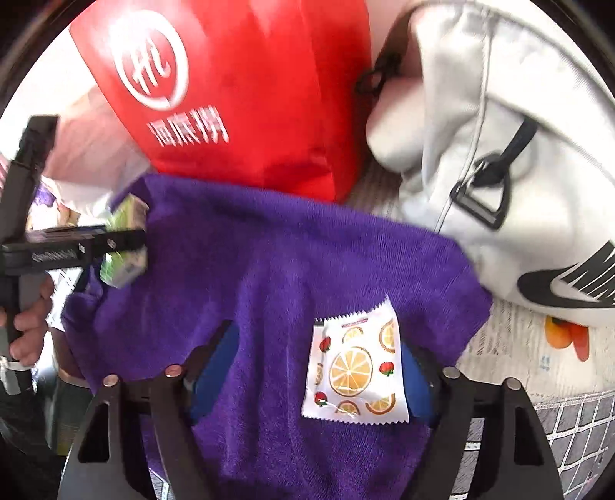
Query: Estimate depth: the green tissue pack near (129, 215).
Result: 16.8cm
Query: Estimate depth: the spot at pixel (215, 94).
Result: 10.5cm
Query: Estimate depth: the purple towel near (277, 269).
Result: 16.6cm
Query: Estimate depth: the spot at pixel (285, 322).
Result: 14.7cm
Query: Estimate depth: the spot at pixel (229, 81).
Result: 9.5cm
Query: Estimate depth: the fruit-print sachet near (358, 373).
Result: 11.4cm
